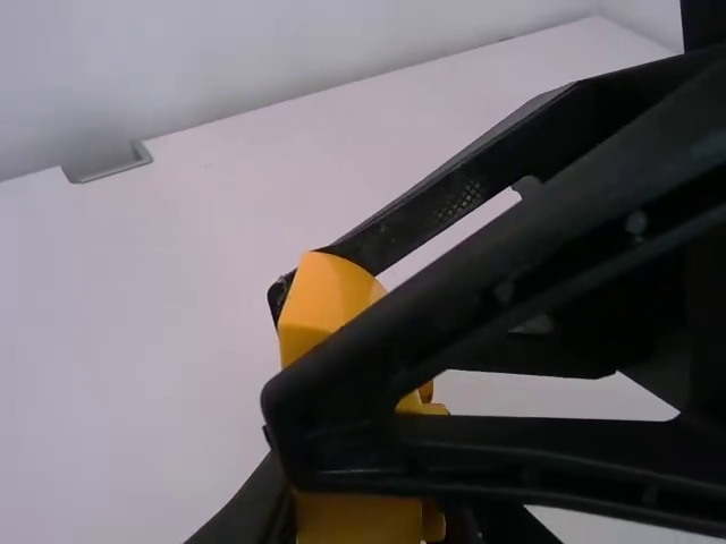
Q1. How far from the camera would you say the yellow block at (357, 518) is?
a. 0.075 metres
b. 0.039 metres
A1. a

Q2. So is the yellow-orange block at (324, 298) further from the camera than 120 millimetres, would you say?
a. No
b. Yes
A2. a

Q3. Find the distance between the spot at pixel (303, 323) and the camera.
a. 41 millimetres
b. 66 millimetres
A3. b

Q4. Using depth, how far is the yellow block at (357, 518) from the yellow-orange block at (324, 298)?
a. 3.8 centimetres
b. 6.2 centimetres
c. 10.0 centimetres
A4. a

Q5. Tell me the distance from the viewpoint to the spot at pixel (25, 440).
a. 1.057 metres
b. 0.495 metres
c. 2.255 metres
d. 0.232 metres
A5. d

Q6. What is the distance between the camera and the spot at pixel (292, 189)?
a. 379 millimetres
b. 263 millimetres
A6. a

